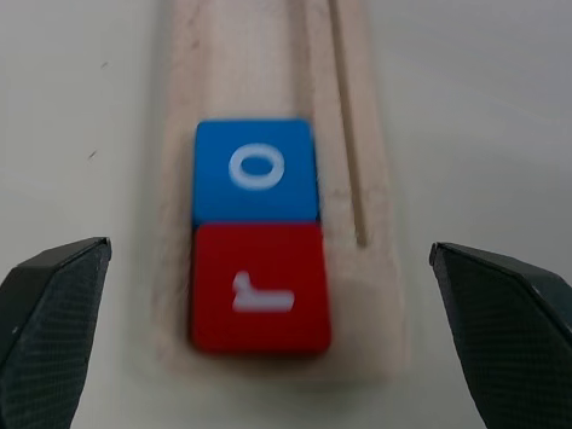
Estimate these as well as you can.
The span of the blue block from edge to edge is 3.3 centimeters.
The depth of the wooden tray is 17.9 centimeters.
